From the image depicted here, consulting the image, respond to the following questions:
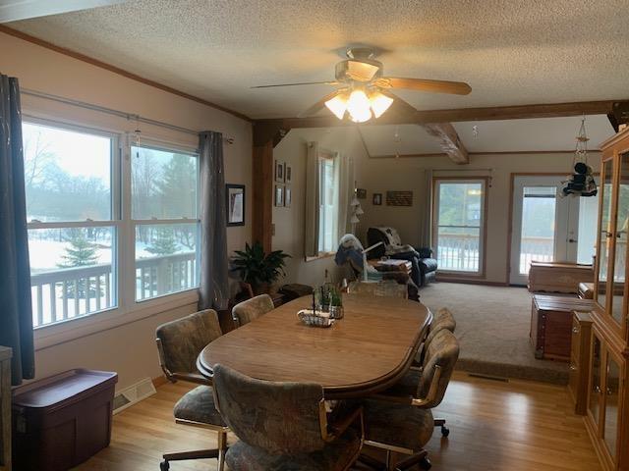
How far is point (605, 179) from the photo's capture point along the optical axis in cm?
283

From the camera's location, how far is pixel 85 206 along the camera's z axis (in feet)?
9.96

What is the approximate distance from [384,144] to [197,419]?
22.3 ft

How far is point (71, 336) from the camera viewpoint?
9.42 ft

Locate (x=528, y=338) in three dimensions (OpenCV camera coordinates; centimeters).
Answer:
(219, 105, 475)

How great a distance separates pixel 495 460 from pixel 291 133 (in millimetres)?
4218

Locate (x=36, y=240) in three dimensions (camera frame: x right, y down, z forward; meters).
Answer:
(-1.63, 0.03, 2.72)

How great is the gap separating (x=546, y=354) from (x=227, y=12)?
373 cm

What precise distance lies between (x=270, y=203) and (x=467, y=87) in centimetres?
295

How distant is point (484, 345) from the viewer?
4465mm

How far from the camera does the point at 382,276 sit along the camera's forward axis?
19.8ft

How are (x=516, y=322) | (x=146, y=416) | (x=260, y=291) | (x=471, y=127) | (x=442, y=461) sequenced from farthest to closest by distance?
(x=471, y=127) → (x=516, y=322) → (x=260, y=291) → (x=146, y=416) → (x=442, y=461)

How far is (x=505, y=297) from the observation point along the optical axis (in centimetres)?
698

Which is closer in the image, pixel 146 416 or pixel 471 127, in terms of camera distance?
pixel 146 416

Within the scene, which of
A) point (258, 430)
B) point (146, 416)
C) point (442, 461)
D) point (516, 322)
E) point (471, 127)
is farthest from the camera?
point (471, 127)

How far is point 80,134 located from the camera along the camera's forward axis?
2.97m

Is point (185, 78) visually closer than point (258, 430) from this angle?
No

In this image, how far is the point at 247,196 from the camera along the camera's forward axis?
191 inches

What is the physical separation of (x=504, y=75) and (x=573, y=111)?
1169 mm

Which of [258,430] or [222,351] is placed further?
[222,351]

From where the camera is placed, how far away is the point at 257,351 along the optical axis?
2.15 metres

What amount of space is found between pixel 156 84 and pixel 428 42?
6.79 ft

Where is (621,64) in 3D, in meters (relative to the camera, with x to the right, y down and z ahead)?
(1.88, -1.05, 2.83)
